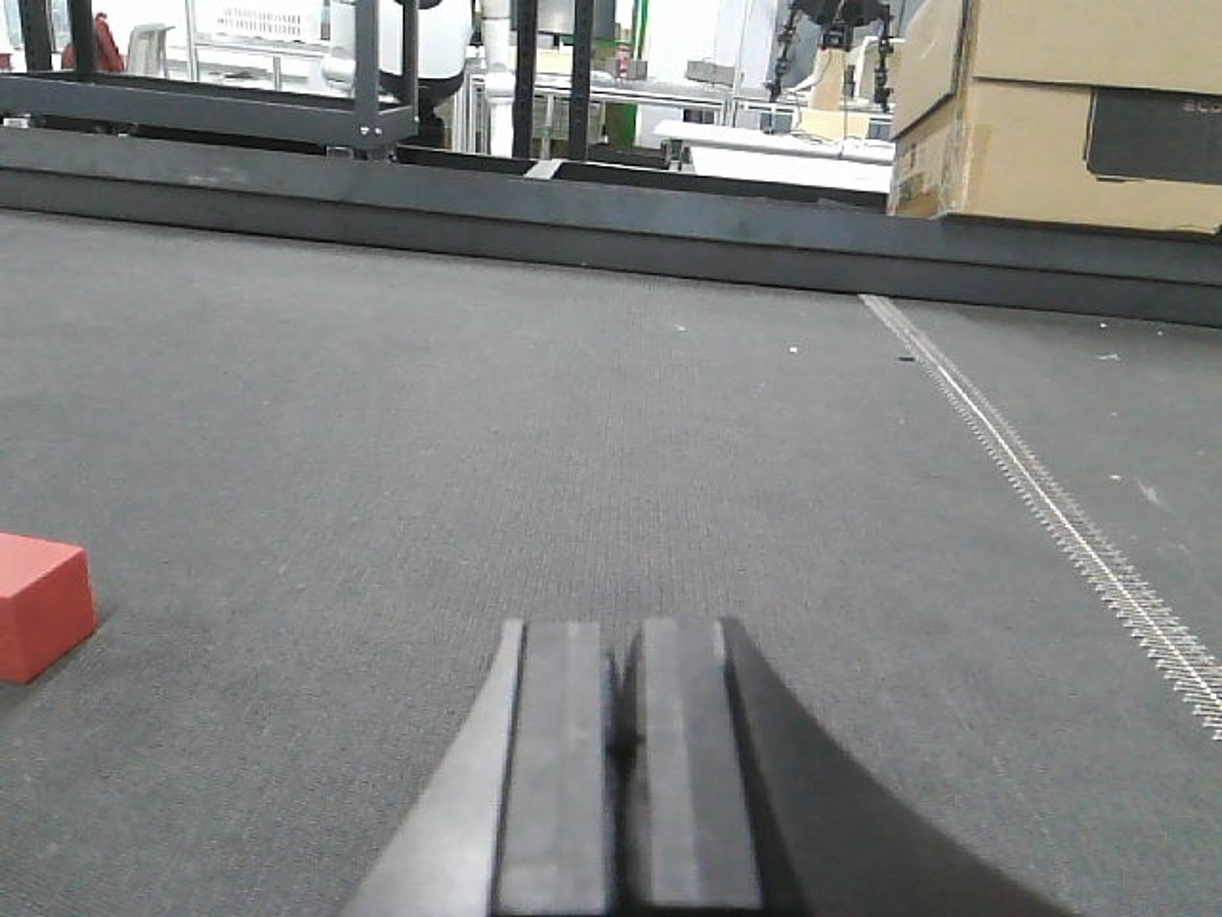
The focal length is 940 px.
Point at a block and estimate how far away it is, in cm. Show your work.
Position in the image: (48, 616)
Endpoints: (48, 541), (48, 665)
Size in pixels = 665 - 541 = 124 px
True size ≈ 4.3 cm
Depth = focal length * true size / size in pixels = 940 * 4.3 / 124 = 32.6 cm
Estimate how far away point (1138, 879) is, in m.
0.285
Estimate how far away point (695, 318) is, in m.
0.812
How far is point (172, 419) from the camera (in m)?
0.534
